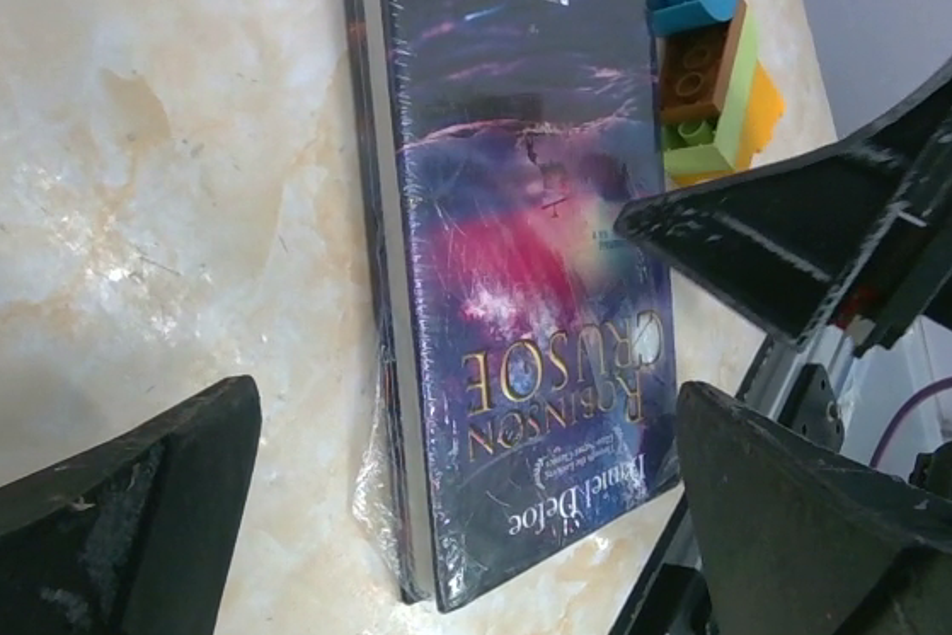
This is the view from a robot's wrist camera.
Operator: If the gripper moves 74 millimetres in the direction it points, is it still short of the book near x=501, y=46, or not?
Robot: Yep.
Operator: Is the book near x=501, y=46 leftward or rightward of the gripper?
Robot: Looks like right.
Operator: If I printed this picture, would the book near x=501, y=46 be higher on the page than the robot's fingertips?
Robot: Yep.
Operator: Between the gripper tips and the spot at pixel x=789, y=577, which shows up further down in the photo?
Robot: In the photo, the spot at pixel x=789, y=577 appears further down.
